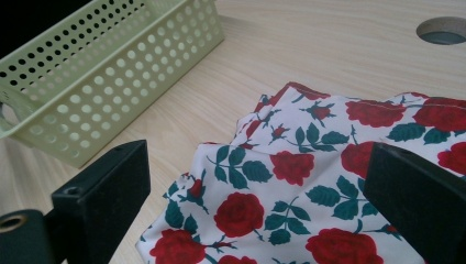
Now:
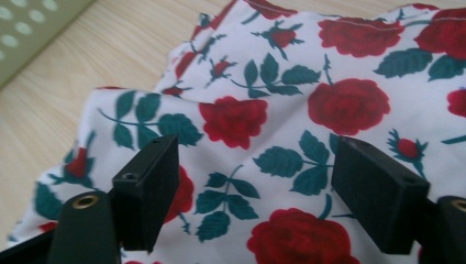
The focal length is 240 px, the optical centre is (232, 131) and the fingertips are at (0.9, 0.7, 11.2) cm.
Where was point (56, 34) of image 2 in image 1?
[151, 103]
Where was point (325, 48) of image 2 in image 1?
[351, 120]
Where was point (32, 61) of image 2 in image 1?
[133, 121]
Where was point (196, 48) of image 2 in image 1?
[260, 118]
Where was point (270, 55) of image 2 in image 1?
[313, 124]
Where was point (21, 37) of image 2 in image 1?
[132, 106]
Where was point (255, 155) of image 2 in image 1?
[306, 190]
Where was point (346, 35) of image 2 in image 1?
[366, 112]
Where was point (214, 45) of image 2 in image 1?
[273, 116]
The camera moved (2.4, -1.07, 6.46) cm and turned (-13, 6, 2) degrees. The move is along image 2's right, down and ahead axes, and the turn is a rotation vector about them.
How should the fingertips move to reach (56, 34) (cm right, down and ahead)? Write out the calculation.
Same point in image 1: (151, 103)
Lens distortion: small
Corrected for the turn = (151, 103) rotated by (13, -6, -2) degrees = (114, 46)
Shift in x = 114 - 56 = 58 px
Pixels from centre = 114 - 232 = -118 px
Depth = (focal length · move right - pixels from centre · move ahead) / shift = (240 · 2.4 - (-118) · 6.46) / 58 = (576 - (-762.28)) / 58 = 1338.28 / 58 = 23.1 cm
Right of the camera ≈ -17.2 cm
Down from the camera ≈ -9.5 cm
From the fingertips = (right, down, depth) - fingertips = (-17.2, -9.5, 23.1) - (0.9, 0.7, 11.2) = (-18.1, -10.2, 11.9) cm
Between the fingers? no
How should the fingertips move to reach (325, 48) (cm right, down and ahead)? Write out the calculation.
Same point in image 1: (351, 120)
Lens distortion: small
Corrected for the turn = (351, 120) rotated by (13, -6, -2) degrees = (323, 62)
Shift in y = 62 - 48 = 14 px
Pixels from centre = 62 - 131 = -69 px
Depth = (focal length · move down - pixels from centre · move ahead) / shift = (240 · (-1.07) - (-69) · 6.46) / 14 = (-256.8 - (-445.74)) / 14 = 188.94 / 14 = 13.5 cm
Right of the camera = (x - centre x) · depth / focal length = (325 - 232) · 13.5 / 240 = 5.2 cm
Down from the camera = (y - centre y) · depth / focal length = (48 - 131) · 13.5 / 240 = -4.7 cm
From the fingertips = (right, down, depth) - fingertips = (5.2, -4.7, 13.5) - (0.9, 0.7, 11.2) = (4.3, -5.4, 2.3) cm
Between the fingers? no
